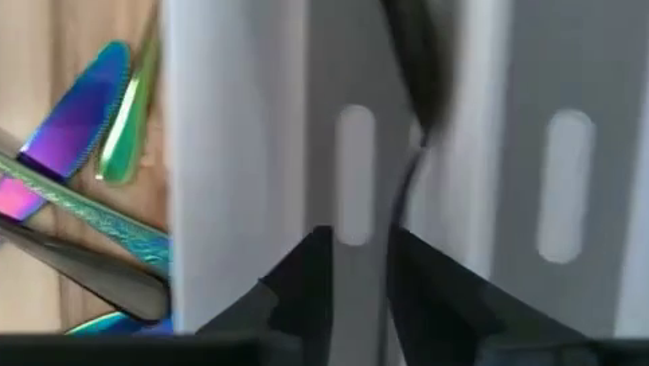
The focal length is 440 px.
the surface at [403, 57] distance to camera (mm) = 127
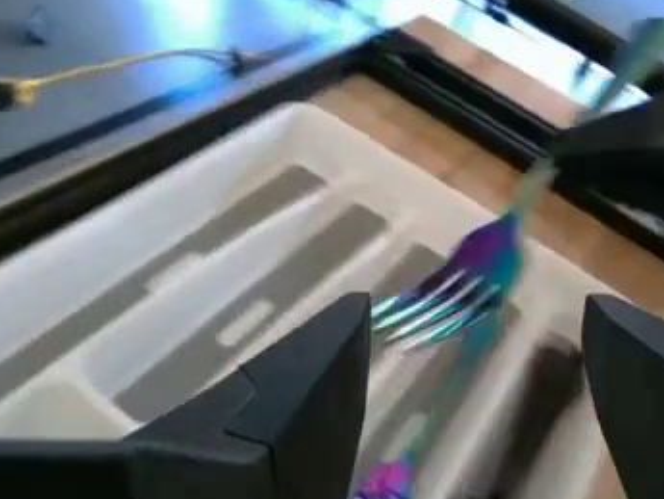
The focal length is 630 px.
the surface at [460, 498] distance to camera (mm) = 344
